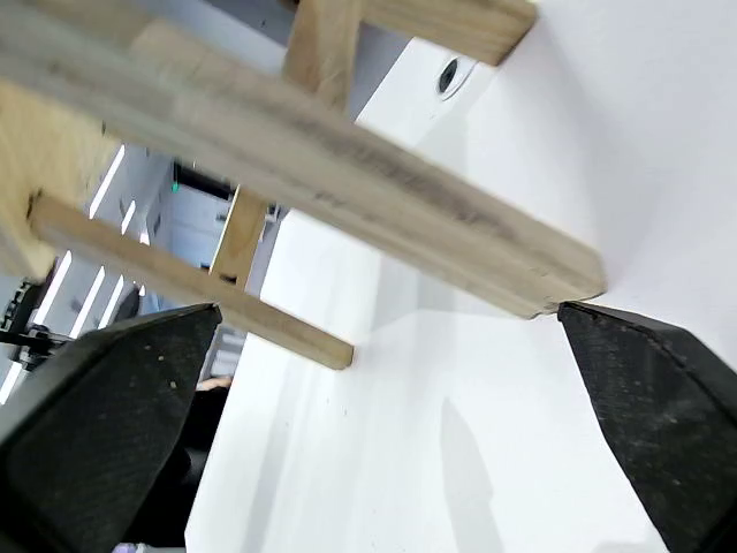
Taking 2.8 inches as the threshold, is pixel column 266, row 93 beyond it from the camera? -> yes
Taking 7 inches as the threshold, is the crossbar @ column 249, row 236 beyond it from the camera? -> yes
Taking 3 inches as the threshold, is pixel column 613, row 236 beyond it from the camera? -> yes
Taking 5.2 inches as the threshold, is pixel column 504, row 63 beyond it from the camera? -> yes
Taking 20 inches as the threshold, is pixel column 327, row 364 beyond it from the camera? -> no
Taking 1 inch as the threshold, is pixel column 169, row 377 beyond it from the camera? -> yes
